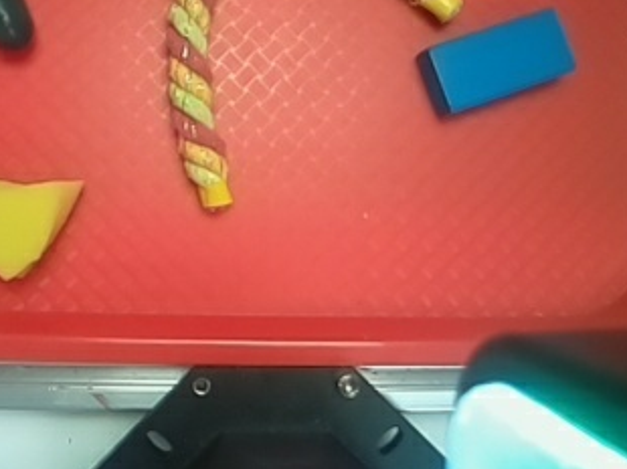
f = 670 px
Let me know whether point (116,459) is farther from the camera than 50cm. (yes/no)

No.

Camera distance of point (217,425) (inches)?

It's about 10.5in away.

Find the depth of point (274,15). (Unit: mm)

Point (274,15) sits about 284mm away.

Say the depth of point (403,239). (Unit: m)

The depth is 0.293m.

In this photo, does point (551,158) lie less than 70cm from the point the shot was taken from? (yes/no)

Yes.

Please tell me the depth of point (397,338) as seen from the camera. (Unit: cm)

It's roughly 28.3cm from the lens.

